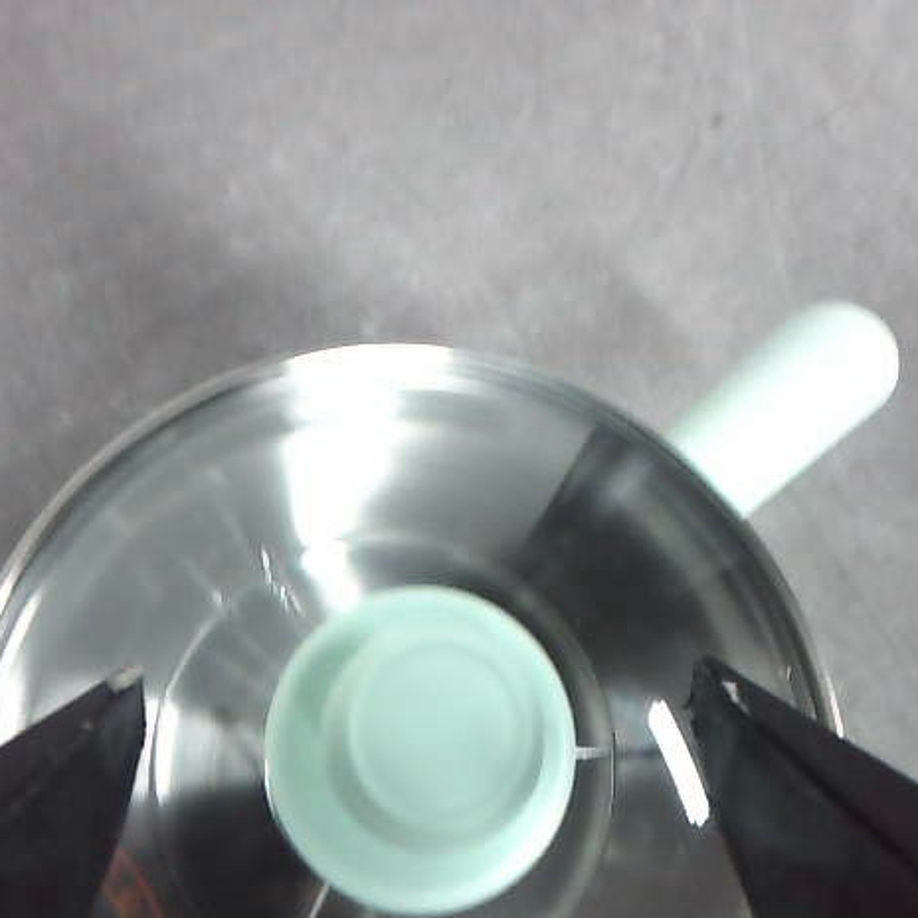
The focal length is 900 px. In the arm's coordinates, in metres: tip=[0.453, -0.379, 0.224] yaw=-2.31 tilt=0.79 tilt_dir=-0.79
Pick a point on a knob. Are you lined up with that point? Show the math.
Knob: at (424, 748)
Spot straight below the gripper: (427, 691)
Error right in the image ~ 0.000 m
Error up in the image ~ -0.007 m
Image right, in the arm's axes = (cos(yaw), sin(yaw)) = (cos(-2.31), sin(-2.31)) = (-0.674, -0.739)
Image up, in the arm's axes = (-sin(yaw), cos(yaw)) = (0.739, -0.674)
Move = error right * image right + error up * image up = 0.000 * (-0.674, -0.739) + (-0.007) * (0.739, -0.674) = (-0.005, 0.005) m
Target = tip + move = (0.453, -0.379) + (-0.005, 0.005) = (0.448, -0.374) m
Distance to move = sqrt((-0.005)**2 + 0.005**2) = 0.007 m
Lined up (within 0.02 m)? 0.007 < 0.02, so yes
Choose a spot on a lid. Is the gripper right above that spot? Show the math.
Lid: at (349, 477)
Spot straight below the gripper: (427, 691)
Error right in the image ~ -0.014 m
Error up in the image ~ 0.057 m
Image right, in the arm's axes = (cos(yaw), sin(yaw)) = (cos(-2.31), sin(-2.31)) = (-0.674, -0.739)
Image up, in the arm's axes = (-sin(yaw), cos(yaw)) = (0.739, -0.674)
Move = error right * image right + error up * image up = -0.014 * (-0.674, -0.739) + 0.057 * (0.739, -0.674) = (0.052, -0.028) m
Target = tip + move = (0.453, -0.379) + (0.052, -0.028) = (0.505, -0.407) m
Distance to move = sqrt(0.052**2 + (-0.028)**2) = 0.059 m
Lined up (within 0.02 m)? 0.059 >= 0.02, so no
